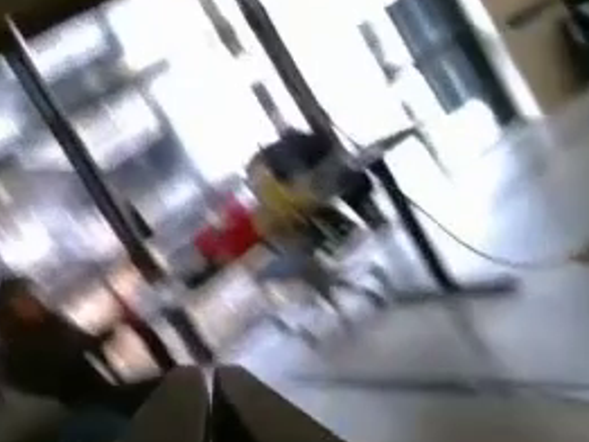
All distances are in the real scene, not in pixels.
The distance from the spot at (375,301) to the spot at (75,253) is 1.5 metres.
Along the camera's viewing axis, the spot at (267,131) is 4.1 metres out.
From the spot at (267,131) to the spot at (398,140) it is 1.0 metres.
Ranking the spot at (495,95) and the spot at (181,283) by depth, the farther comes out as the spot at (495,95).
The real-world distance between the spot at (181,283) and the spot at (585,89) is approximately 3.6 metres.
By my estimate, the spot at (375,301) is 3.9 metres from the camera.
